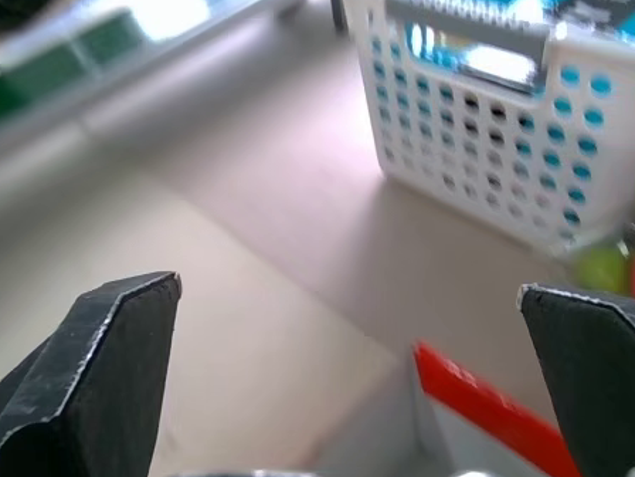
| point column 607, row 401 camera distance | 0.077 m |
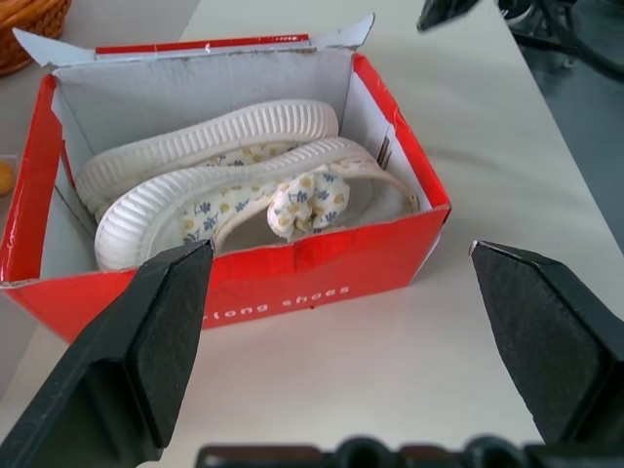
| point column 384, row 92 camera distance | 0.245 m |
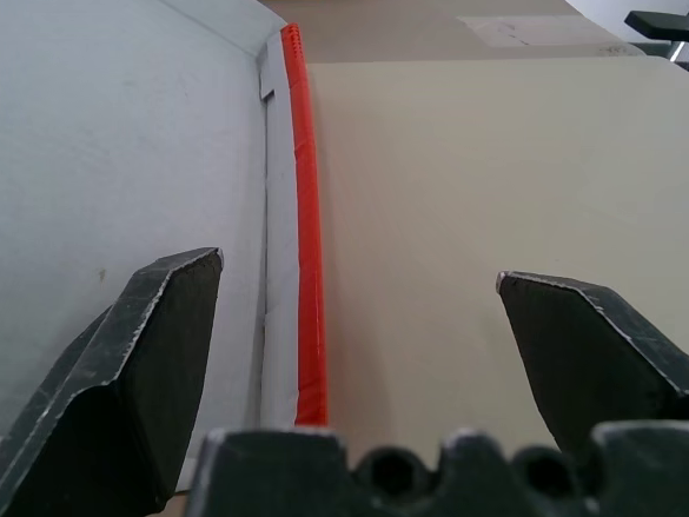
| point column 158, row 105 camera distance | 0.149 m |
